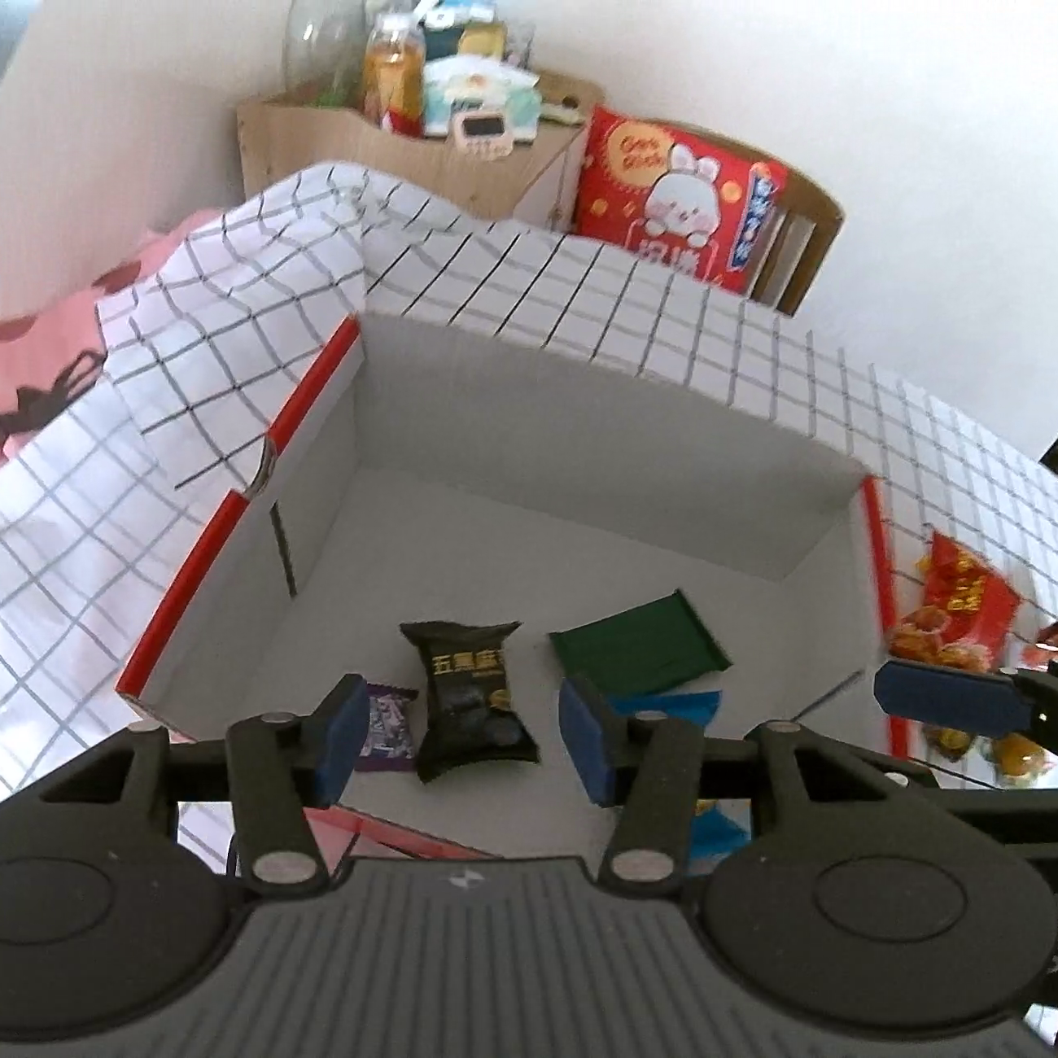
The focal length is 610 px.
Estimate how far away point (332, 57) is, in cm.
50.0
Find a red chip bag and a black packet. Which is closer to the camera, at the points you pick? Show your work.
Red chip bag: at (667, 196), depth ≈ 85.8 cm
Black packet: at (473, 721), depth ≈ 25.2 cm
Depths: 25.2 < 85.8
Closer to the camera: black packet
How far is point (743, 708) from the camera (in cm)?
29.3
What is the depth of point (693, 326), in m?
0.494
